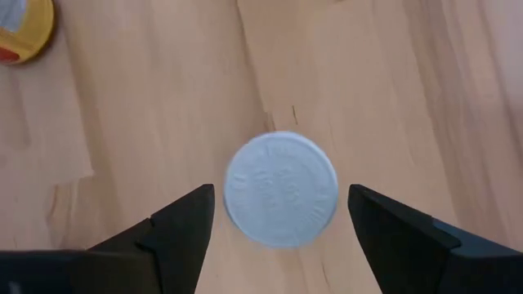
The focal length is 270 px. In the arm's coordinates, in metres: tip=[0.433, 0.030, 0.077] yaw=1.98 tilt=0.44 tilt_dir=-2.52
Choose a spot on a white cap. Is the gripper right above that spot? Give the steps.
White cap: pixel (281, 189)
Spot straight below the gripper: (284, 193)
Offset right in the image ~ -0.001 m
Offset up in the image ~ 0.002 m
Image right, in the arm's axes = (cos(yaw), sin(yaw)) = (cos(1.98), sin(1.98)) = (-0.398, 0.917)
Image up, in the arm's axes = (-sin(yaw), cos(yaw)) = (-0.917, -0.398)
Move = offset right * image right + offset up * image up = -0.001 * (-0.398, 0.917) + 0.002 * (-0.917, -0.398) = (-0.001, -0.002) m
Goal = tip + move = (0.433, 0.030) + (-0.001, -0.002) = (0.432, 0.028) m
Length of the move = sqrt((-0.001)**2 + (-0.002)**2) = 0.002 m
Lined up (within 0.02 m)? 0.002 < 0.02, so yes
